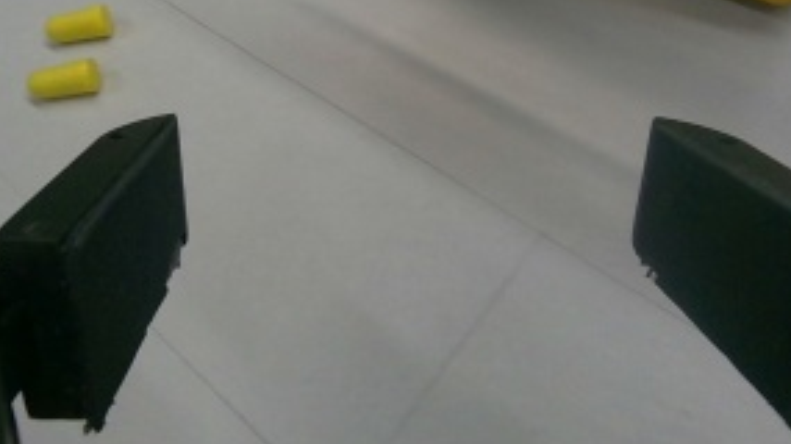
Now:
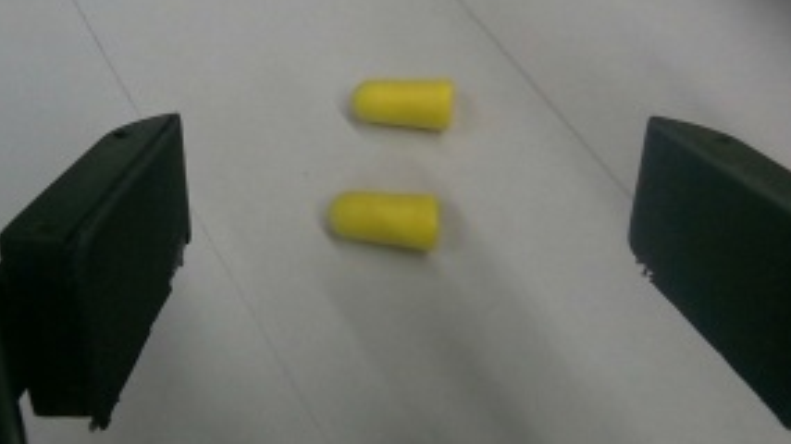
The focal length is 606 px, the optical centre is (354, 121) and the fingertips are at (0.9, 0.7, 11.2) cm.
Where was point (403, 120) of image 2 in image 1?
[78, 35]
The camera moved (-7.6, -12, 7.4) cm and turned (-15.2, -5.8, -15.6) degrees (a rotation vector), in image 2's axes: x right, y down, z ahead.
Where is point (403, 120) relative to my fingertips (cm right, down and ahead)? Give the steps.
Match in image 1: (78, 35)
Lens distortion: small
Without the rotation = (78, 35) rotated by (15.2, 5.8, 15.6) degrees = (184, -200)
Disparity in y = -200 − 120 = -320 px
Pixels from centre = -200 − 121 = -321 px
Depth = (focal length × move down − pixels from centre × move ahead) / disparity = (606 × (-12) − (-321) × 7.4) / (-320) = (-7272 − (-2375.4)) / (-320) = -4896.6 / (-320) = 15.3 cm
Right of the camera = (x − centre x) × depth / focal length = (403 − 354) × 15.3 / 606 = 1.2 cm
Down from the camera = (y − centre y) × depth / focal length = (120 − 121) × 15.3 / 606 = 0.0 cm
Offset = (right, down, depth) − fingertips = (1.2, 0.0, 15.3) − (0.9, 0.7, 11.2) = (0.3, -0.7, 4.1) cm
Between the fingers? no
